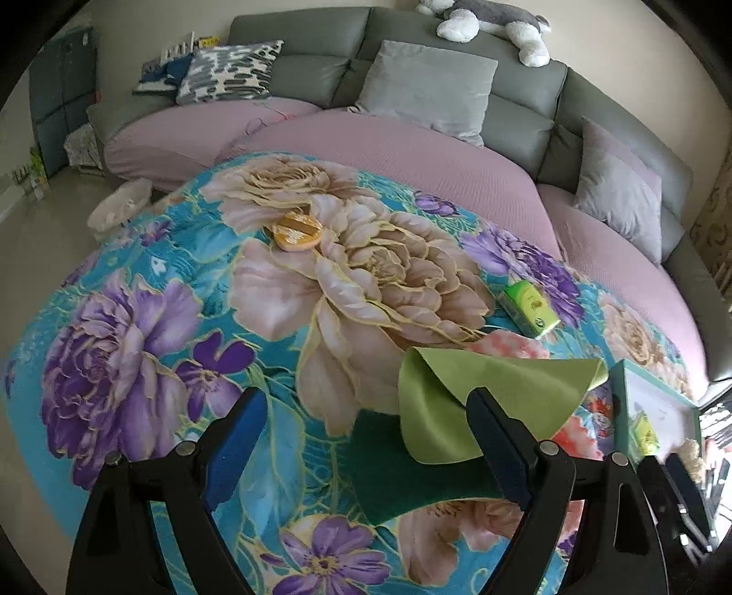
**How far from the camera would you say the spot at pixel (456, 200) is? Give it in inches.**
16.2 inches

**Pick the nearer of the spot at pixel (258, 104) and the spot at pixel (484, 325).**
the spot at pixel (484, 325)

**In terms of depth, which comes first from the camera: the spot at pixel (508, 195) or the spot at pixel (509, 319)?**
the spot at pixel (509, 319)

